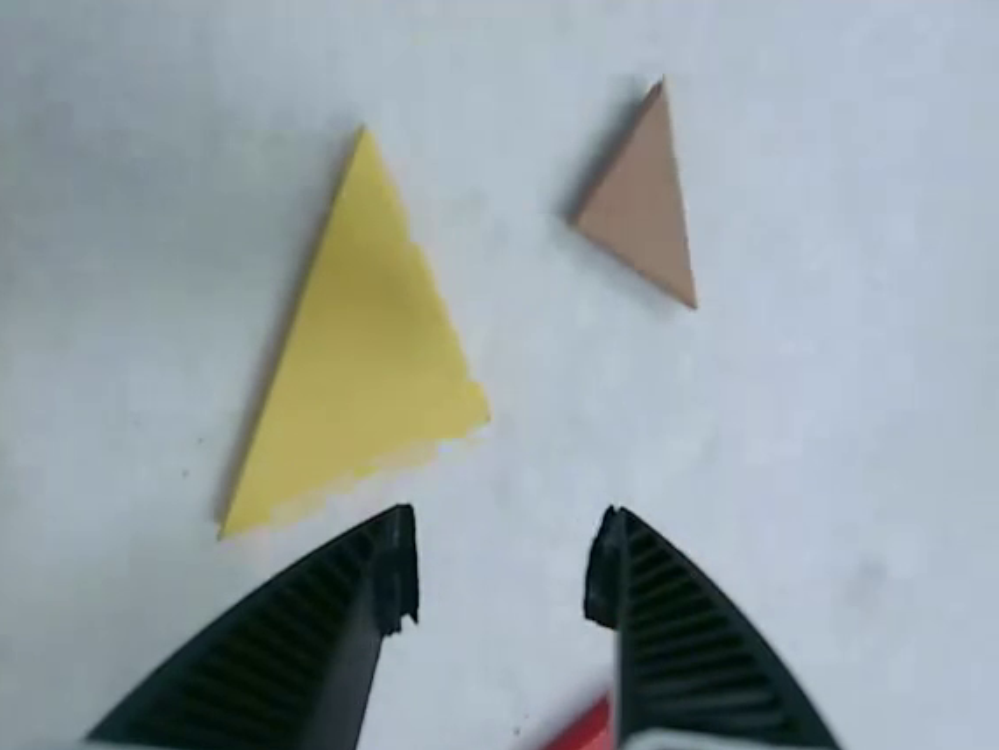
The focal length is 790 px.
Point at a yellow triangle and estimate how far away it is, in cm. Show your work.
Pixel: (360, 347)
Opposite edges: (287, 330), (488, 404)
Size in pixels = sqrt((488 - 287)^2 + (404 - 330)^2) = 214 px
Actual size ≈ 4.5 cm
Distance from the camera = focal length * actual size / size in pixels = 790 * 4.5 / 214 = 16.6 cm
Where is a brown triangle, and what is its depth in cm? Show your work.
Pixel: (647, 195)
Opposite edges: (567, 209), (680, 193)
Size in pixels = sqrt((680 - 567)^2 + (209 - 193)^2) = 114 px
Actual size ≈ 2.3 cm
Distance from the camera = focal length * actual size / size in pixels = 790 * 2.3 / 114 = 15.9 cm
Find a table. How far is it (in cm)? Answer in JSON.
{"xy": [859, 426], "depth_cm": 18.1}
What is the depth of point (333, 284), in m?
0.161
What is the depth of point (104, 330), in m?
0.169
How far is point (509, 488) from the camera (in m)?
0.181
